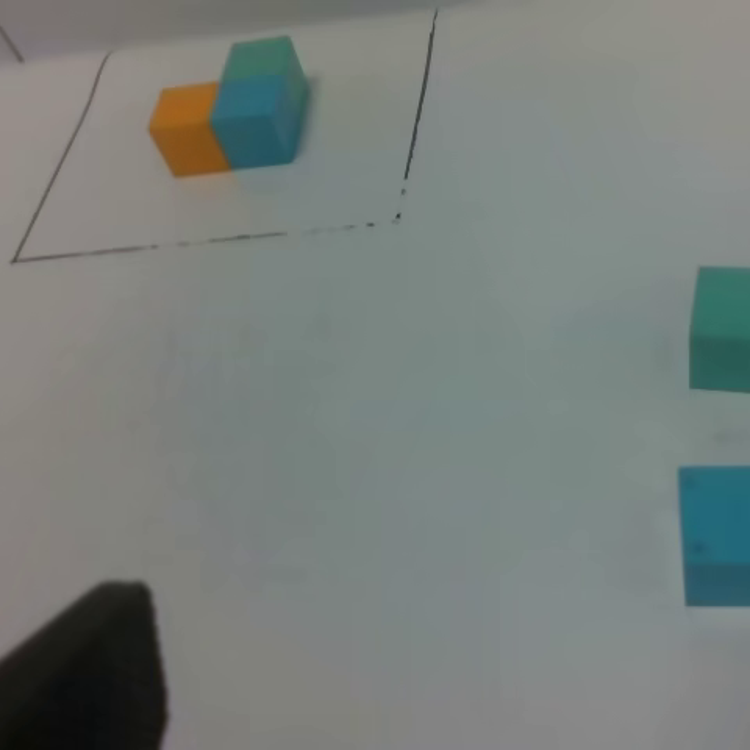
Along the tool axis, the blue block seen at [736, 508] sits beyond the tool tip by 19.4 cm.
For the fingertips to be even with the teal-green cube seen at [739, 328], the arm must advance 25.8 cm.
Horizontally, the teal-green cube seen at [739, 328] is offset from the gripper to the right.
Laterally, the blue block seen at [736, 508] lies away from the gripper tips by 10.4 cm to the right.
